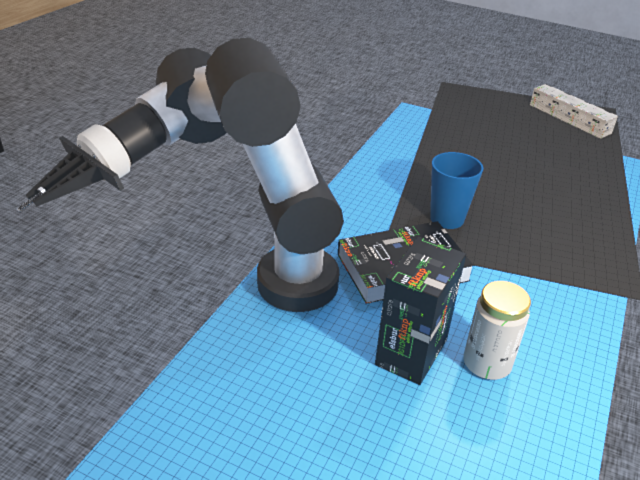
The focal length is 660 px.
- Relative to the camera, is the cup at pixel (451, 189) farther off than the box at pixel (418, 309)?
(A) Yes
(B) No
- (A)
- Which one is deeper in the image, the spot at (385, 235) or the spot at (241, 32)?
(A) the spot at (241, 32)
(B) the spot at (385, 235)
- (A)
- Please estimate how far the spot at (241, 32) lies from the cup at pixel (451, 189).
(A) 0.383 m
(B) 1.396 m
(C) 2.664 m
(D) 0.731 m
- (C)
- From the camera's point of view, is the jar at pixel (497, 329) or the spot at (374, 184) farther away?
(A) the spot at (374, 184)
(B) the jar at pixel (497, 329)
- (A)
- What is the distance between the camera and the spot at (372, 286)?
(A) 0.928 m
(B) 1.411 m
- (A)
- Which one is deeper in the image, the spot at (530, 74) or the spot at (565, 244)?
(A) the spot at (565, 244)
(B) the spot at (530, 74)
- (B)
